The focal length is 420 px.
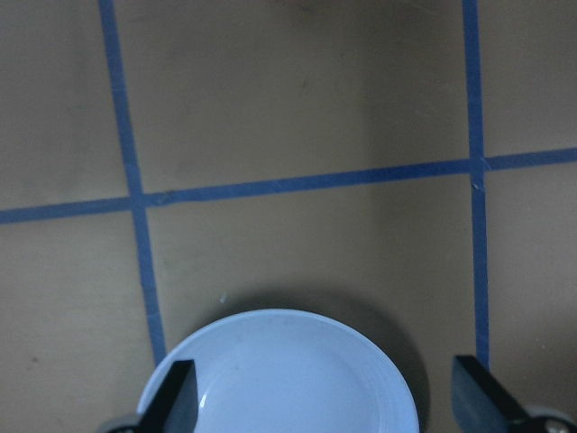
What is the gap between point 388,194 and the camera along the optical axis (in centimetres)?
29.4

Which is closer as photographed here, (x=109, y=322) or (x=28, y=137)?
(x=28, y=137)

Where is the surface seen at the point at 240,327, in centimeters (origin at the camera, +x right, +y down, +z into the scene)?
(-3.5, 7.7, 29.5)

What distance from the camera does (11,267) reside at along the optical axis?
0.298m

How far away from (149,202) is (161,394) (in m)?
0.193

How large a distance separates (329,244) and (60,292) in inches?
7.75

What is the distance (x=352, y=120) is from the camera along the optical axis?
0.938 feet

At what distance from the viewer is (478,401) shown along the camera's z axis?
0.125m

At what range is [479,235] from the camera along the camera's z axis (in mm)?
299

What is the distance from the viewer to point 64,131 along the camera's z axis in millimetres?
285

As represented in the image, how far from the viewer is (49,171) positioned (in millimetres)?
289

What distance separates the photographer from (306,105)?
284mm

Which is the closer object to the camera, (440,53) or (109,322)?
(440,53)

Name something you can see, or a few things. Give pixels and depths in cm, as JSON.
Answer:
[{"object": "blue plate", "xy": [279, 379], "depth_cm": 31.0}]

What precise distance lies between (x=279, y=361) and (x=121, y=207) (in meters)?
0.158

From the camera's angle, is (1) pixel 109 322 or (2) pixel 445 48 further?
(1) pixel 109 322

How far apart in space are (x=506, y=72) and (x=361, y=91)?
98mm

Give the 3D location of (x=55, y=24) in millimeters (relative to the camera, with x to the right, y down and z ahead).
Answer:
(-154, -127, 274)
